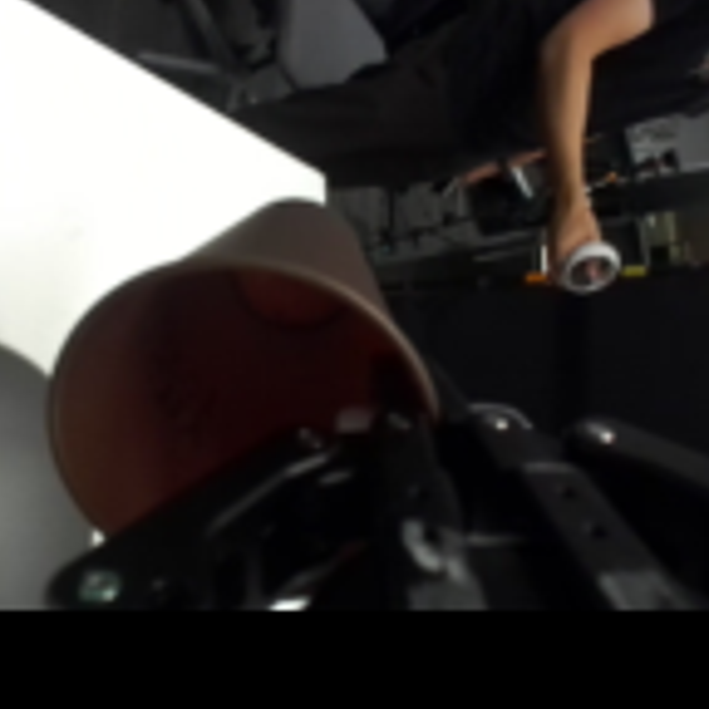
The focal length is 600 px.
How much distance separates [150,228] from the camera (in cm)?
43.4

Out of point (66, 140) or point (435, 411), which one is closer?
point (435, 411)

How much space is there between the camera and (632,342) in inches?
41.96

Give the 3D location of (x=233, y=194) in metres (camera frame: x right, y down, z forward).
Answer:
(-0.109, -0.145, 0.520)

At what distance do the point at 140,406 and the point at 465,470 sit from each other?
0.294 feet

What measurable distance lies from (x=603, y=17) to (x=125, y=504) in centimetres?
106.7

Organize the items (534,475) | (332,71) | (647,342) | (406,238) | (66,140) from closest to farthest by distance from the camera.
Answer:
(534,475)
(66,140)
(647,342)
(332,71)
(406,238)

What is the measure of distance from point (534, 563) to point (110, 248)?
38.3cm

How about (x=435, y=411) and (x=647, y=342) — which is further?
(x=647, y=342)

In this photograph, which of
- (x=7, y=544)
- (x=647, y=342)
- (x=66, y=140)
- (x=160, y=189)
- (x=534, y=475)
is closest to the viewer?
(x=534, y=475)

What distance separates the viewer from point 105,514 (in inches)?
5.45

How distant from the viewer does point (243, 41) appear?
4.873 feet

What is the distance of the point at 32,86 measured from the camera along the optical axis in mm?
358

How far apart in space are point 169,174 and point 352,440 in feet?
1.31

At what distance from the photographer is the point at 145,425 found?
159mm

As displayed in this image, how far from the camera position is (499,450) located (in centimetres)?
10.9

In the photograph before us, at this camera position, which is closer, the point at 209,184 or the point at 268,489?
the point at 268,489

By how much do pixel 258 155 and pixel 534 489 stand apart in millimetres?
525

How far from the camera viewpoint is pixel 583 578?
7.9cm

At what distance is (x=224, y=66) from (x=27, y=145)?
1240 mm

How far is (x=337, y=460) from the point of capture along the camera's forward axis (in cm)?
11.4

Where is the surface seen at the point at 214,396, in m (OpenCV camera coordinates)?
(-0.045, 0.013, 0.189)

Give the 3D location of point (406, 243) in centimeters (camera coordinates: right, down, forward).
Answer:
(22.2, -48.8, 259.8)
